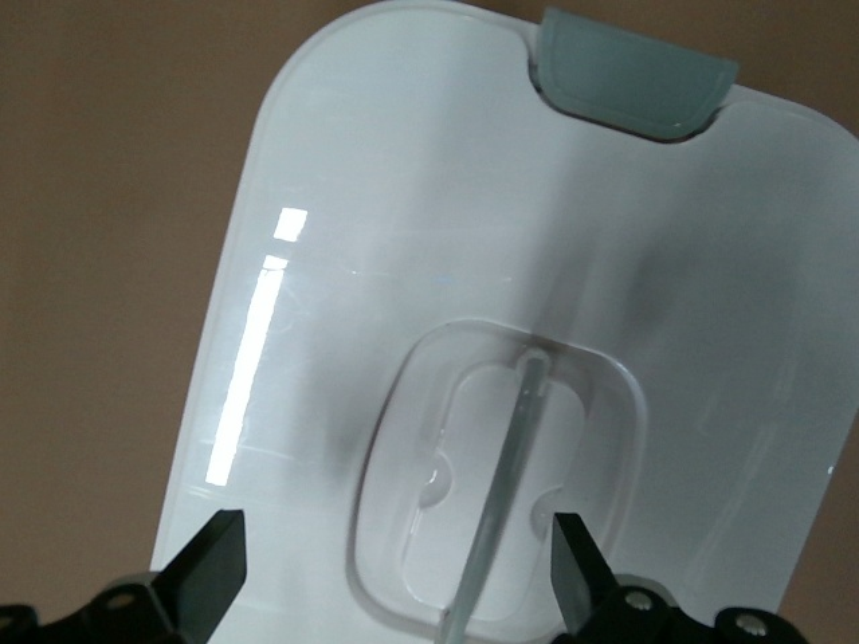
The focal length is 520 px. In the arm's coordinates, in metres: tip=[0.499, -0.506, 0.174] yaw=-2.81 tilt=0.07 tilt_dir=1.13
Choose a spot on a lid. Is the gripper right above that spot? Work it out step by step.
Lid: at (499, 311)
Going straight down, the gripper lands at: (412, 473)
Error right in the picture ≈ 0.034 m
Error up in the picture ≈ 0.063 m
Picture right, in the arm's axes = (cos(yaw), sin(yaw)) = (cos(-2.81), sin(-2.81)) = (-0.946, -0.326)
Picture up, in the arm's axes = (-sin(yaw), cos(yaw)) = (0.326, -0.946)
Move = error right × picture right + error up × picture up = 0.034 × (-0.946, -0.326) + 0.063 × (0.326, -0.946) = (-0.012, -0.071) m
Target = tip + move = (0.499, -0.506) + (-0.012, -0.071) = (0.487, -0.577) m
Distance to move = √((-0.012)² + (-0.071)²) = 0.072 m
Lined up (within 0.02 m)? 0.072 ≥ 0.02, so no
